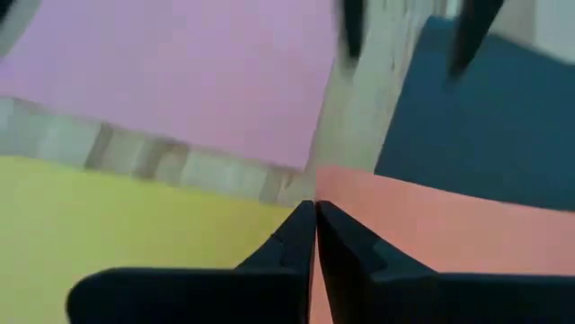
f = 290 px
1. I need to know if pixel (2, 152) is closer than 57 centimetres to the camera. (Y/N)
Y
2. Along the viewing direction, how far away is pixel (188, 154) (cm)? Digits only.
26.6
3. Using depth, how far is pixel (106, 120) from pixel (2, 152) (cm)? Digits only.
9.4
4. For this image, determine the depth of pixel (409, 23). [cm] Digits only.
30.5
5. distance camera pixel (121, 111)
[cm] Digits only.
27.4
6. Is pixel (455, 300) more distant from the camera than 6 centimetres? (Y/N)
N
